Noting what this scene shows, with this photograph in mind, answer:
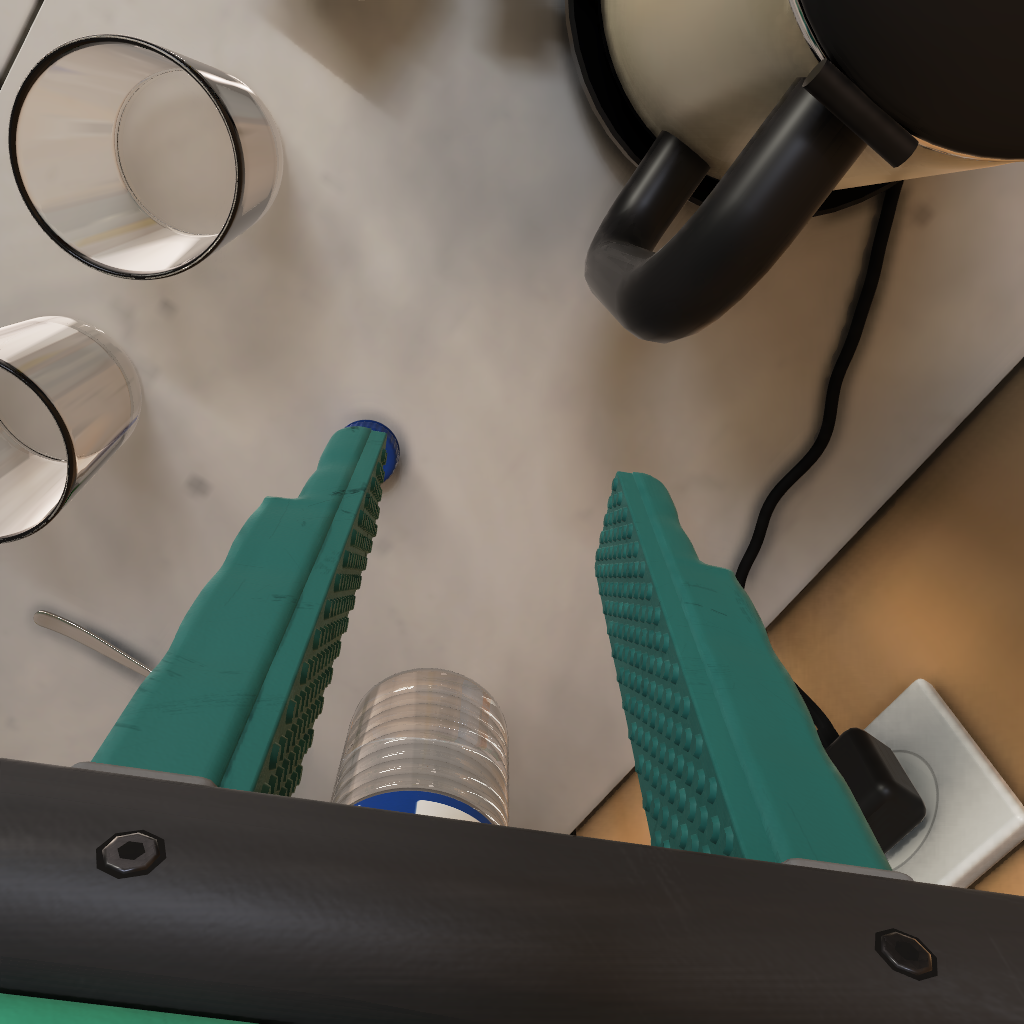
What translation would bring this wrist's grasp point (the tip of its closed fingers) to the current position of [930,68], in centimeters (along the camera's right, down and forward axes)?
(9.3, -9.2, -0.7)

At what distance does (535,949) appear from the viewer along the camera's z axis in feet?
0.219

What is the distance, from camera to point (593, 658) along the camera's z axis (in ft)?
1.678

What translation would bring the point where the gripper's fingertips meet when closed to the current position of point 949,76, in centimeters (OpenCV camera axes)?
(9.7, -9.0, -0.6)

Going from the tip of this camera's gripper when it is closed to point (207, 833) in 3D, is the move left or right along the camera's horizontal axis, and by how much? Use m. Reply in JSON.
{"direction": "left", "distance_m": 0.019}

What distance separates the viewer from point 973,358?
450 millimetres

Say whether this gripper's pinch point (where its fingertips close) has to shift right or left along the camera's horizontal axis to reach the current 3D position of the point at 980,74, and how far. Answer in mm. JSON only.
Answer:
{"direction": "right", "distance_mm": 104}

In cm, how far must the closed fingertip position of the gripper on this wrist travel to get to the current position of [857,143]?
12.1

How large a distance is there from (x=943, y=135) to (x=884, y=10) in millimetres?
30

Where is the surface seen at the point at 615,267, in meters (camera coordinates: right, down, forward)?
(0.031, -0.073, 0.285)

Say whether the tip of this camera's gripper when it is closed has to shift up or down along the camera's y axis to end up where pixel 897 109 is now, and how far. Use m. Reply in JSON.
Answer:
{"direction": "up", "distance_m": 0.086}

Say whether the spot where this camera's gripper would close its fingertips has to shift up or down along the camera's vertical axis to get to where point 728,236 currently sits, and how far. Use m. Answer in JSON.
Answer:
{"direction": "up", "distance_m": 0.064}

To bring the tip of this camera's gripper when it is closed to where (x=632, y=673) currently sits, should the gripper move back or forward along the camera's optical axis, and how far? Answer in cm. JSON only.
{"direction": "back", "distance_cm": 5.0}

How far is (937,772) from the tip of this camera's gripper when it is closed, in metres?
0.227

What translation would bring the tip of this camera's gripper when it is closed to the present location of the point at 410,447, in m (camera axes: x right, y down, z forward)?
(-0.046, -0.029, 0.257)

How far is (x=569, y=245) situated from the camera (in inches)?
16.88

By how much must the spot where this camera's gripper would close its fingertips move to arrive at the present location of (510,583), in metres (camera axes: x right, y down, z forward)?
(0.003, 0.040, 0.285)

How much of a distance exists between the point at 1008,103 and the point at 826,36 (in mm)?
42

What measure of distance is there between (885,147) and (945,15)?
27mm

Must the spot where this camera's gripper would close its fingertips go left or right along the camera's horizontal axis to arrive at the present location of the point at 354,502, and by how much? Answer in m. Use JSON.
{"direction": "left", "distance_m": 0.023}
